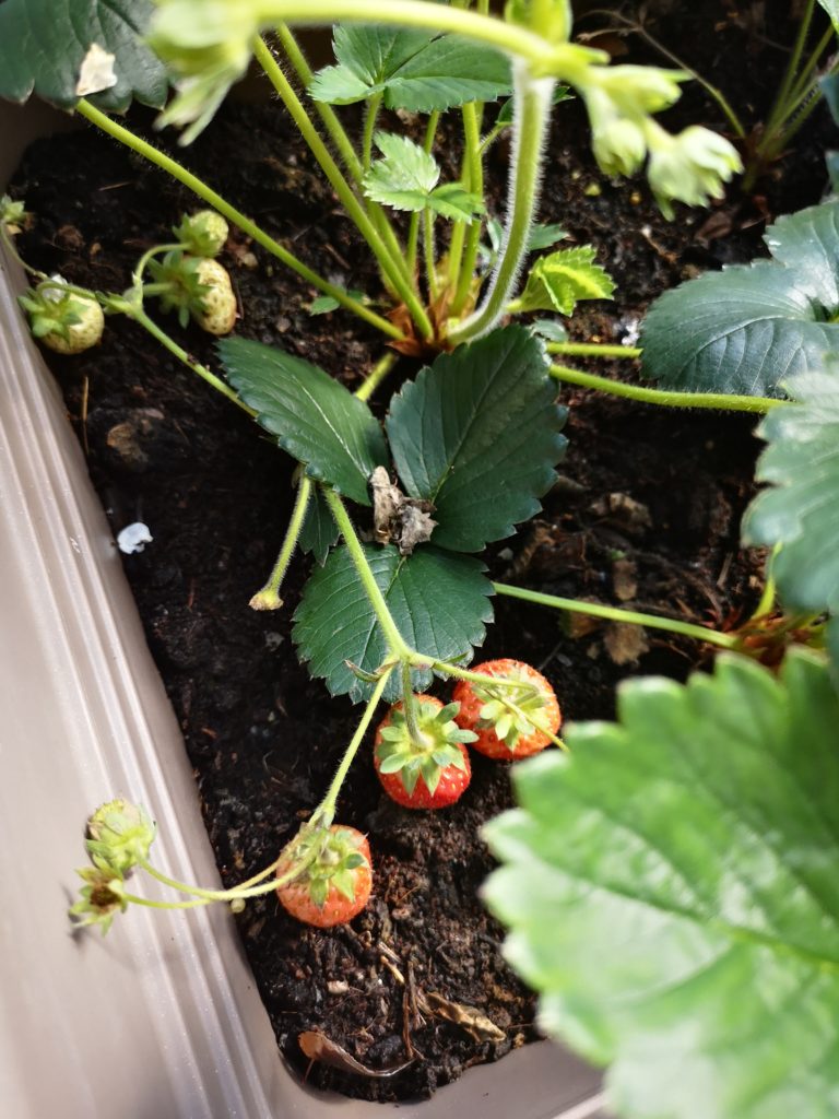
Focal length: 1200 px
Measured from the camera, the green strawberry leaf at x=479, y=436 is 12.5 in away.
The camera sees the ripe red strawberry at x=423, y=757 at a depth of 10.8 in.
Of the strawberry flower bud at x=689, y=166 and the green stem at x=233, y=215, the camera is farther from the green stem.
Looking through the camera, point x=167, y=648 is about 12.9 in away.
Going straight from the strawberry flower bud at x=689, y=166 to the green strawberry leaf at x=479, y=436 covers 5.1 in.
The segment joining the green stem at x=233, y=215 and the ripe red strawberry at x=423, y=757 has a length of 5.8 in.
